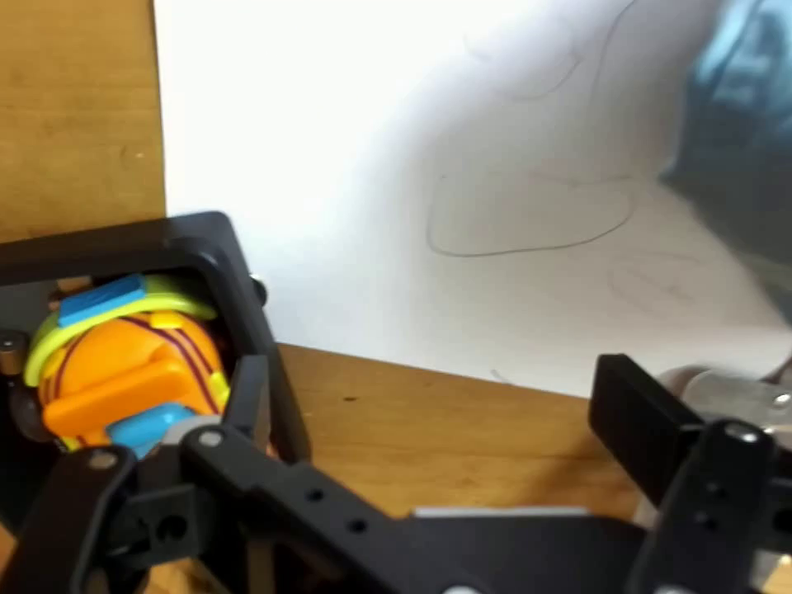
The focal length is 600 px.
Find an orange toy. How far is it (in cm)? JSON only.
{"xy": [139, 364], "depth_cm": 20.4}
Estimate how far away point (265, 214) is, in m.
0.23
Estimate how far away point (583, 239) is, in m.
0.22
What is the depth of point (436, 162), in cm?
21.1
